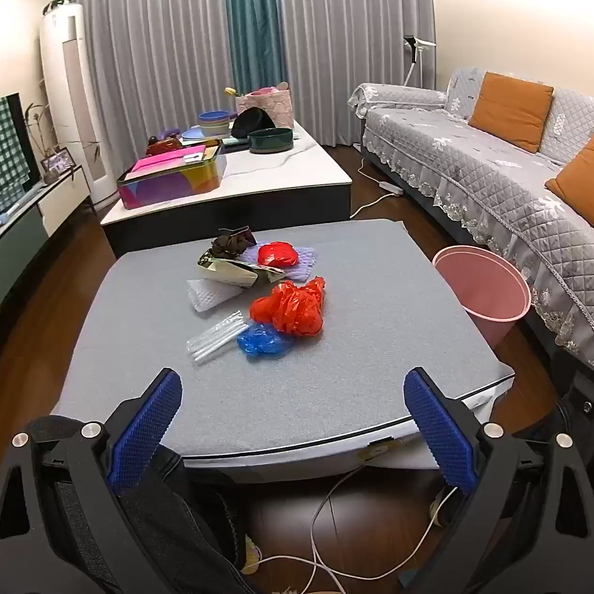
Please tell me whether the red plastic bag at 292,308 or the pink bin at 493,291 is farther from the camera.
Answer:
The pink bin lies farther out.
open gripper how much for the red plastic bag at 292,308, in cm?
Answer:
Around 9.3 cm, I'd say.
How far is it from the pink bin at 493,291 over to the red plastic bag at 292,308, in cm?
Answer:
That's roughly 56.2 cm.
